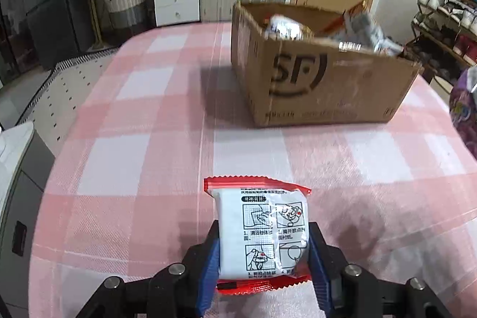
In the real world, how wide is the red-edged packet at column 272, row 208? ~5cm
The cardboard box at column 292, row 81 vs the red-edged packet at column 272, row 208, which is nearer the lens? the red-edged packet
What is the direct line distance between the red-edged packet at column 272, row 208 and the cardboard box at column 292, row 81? ~16cm
